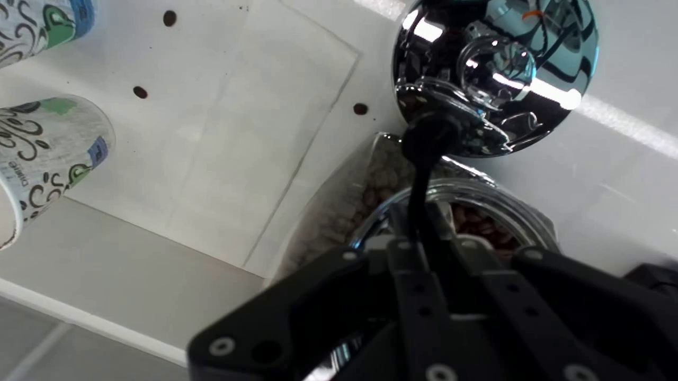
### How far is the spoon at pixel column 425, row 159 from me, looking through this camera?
14.2cm, roughly.

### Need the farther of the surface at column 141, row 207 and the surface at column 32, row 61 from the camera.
The surface at column 141, row 207, it's more distant.

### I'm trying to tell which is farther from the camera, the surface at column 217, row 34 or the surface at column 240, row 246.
The surface at column 240, row 246 is deeper.

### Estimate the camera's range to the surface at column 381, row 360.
Looks like 8.3cm.

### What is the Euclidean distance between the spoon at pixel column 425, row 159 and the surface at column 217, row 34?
Straight line: 20.9cm.

